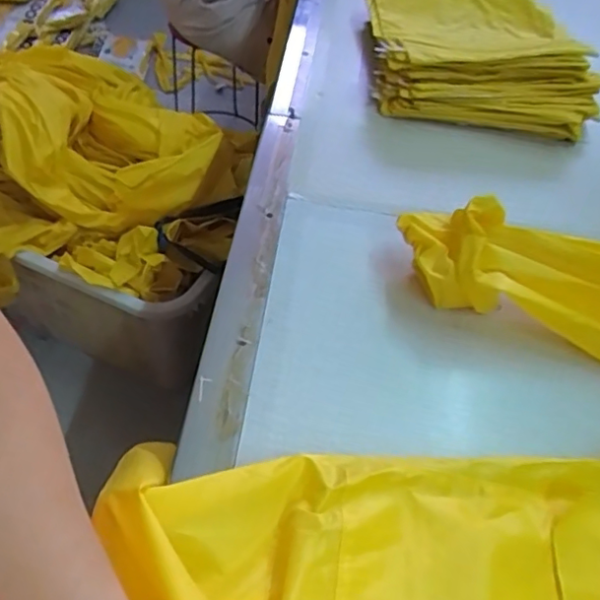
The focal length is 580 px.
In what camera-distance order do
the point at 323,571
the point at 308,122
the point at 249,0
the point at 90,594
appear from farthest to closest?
the point at 249,0 → the point at 308,122 → the point at 323,571 → the point at 90,594

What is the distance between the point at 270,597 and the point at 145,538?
0.319 ft

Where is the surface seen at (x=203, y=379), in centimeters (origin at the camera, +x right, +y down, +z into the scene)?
(-8.7, 7.2, 51.3)

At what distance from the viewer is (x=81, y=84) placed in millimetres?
1378

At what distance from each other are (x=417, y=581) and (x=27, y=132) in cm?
102.3

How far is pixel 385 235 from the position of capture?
651mm

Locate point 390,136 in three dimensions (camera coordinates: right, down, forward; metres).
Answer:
(0.122, -0.222, 0.794)

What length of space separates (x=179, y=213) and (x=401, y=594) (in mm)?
897

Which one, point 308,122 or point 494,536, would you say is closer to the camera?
point 494,536

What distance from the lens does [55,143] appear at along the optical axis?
3.538ft

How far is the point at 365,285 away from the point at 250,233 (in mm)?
141

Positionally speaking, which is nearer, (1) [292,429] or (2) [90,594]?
(2) [90,594]

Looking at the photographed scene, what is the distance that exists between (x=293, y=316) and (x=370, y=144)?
0.31 metres

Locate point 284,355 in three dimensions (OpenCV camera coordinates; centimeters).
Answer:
(-1.6, 5.3, 55.3)

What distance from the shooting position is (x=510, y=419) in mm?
527

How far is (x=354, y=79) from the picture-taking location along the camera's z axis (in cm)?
85.7

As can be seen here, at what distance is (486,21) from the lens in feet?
3.09

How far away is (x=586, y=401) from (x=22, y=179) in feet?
3.31

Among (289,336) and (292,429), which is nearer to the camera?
(292,429)

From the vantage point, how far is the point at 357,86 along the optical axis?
0.84 metres

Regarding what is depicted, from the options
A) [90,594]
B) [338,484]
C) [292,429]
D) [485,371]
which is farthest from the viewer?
[485,371]

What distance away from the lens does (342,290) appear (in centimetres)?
60.6

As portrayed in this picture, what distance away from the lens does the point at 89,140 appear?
134.0 cm
